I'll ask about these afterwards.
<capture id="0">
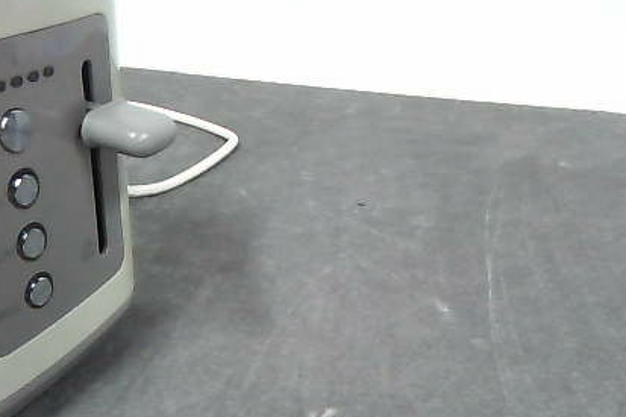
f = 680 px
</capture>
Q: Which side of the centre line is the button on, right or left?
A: left
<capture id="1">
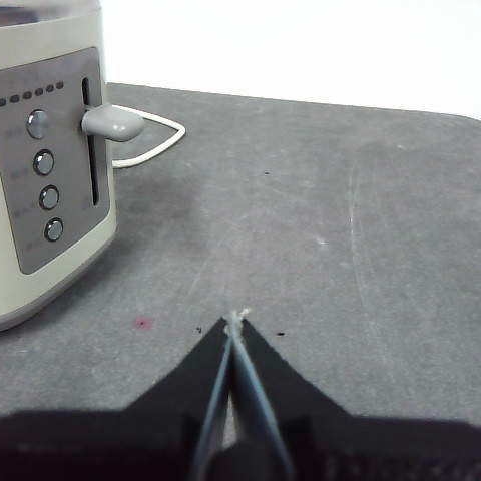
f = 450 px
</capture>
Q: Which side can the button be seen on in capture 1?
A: left
